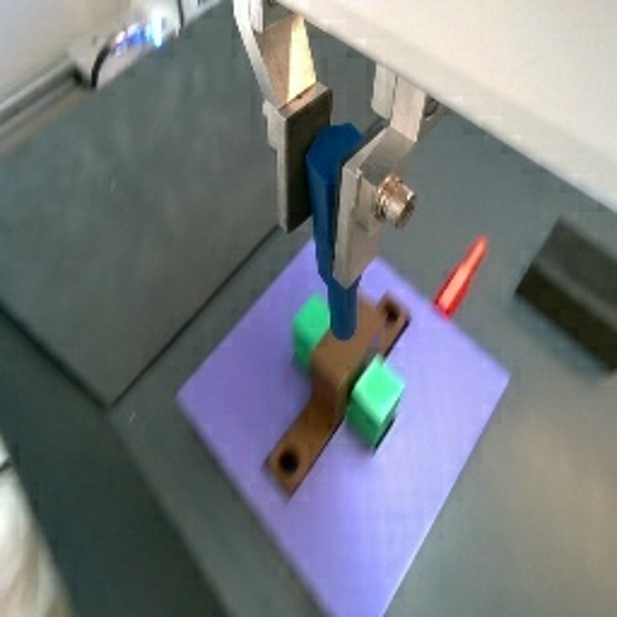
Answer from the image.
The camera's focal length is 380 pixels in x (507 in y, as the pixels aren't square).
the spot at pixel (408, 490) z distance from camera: 12.7 inches
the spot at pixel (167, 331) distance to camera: 17.3 inches
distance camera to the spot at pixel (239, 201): 18.7 inches
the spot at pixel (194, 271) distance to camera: 17.7 inches
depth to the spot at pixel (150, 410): 16.3 inches
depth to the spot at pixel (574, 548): 13.7 inches
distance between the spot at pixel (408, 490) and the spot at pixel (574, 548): 6.8 inches
